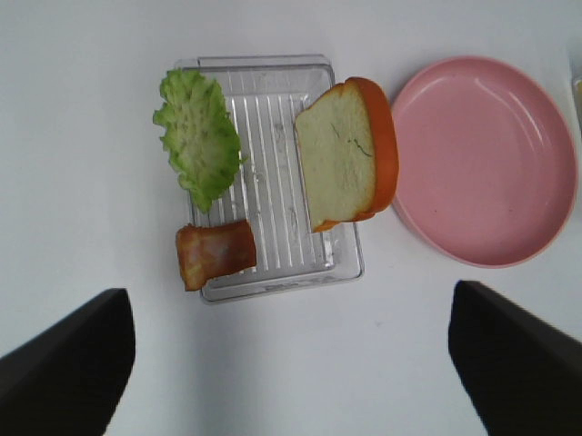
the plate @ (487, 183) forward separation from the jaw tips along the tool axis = 33.6cm
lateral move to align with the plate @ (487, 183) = Right 20.9cm
